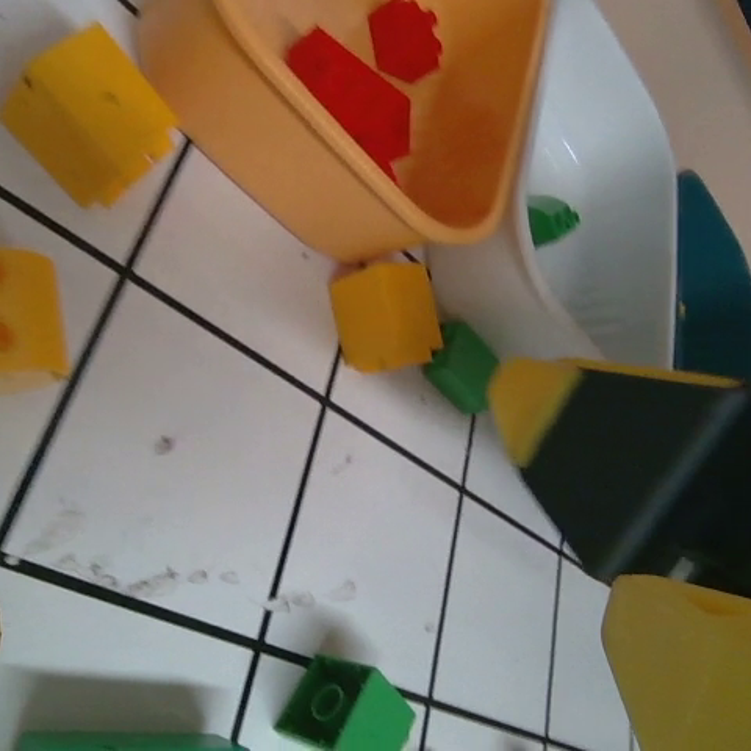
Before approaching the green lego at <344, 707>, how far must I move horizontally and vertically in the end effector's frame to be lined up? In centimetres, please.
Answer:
1.7 cm to the right / 12.4 cm down
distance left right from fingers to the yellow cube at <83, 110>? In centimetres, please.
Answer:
6.3 cm to the left
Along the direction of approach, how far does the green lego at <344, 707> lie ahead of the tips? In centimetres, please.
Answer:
7.1 cm
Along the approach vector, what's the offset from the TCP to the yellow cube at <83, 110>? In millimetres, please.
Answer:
128 mm
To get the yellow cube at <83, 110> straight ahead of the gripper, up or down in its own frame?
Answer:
up
